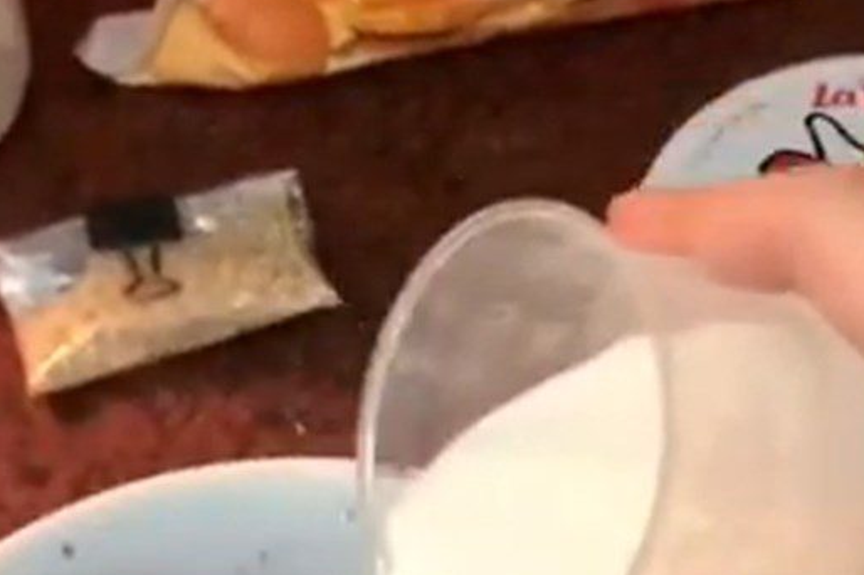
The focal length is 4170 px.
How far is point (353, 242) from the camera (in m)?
0.895
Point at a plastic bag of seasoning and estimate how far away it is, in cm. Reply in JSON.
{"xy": [157, 278], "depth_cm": 88.0}
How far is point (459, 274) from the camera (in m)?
0.682
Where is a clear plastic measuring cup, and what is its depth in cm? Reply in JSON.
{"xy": [728, 424], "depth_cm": 63.6}
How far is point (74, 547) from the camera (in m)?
0.788
